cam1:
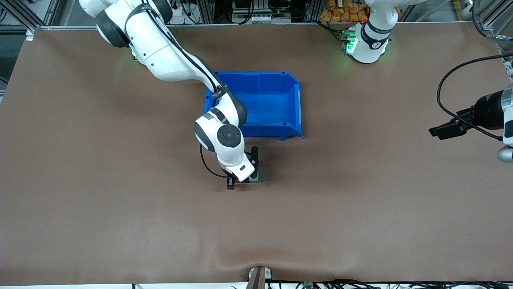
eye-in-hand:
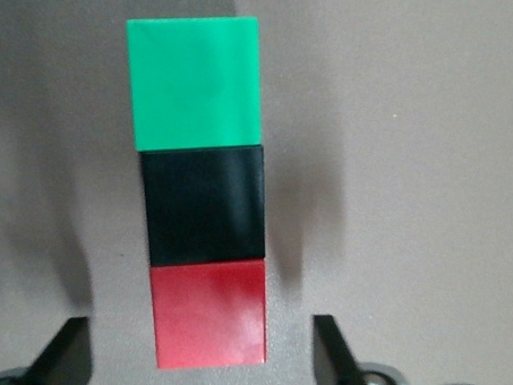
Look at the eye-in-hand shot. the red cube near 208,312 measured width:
3.2 centimetres
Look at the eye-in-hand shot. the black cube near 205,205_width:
3.2 centimetres
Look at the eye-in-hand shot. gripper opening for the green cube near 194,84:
3.3 centimetres
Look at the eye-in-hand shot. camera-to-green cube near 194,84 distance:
11.2 centimetres
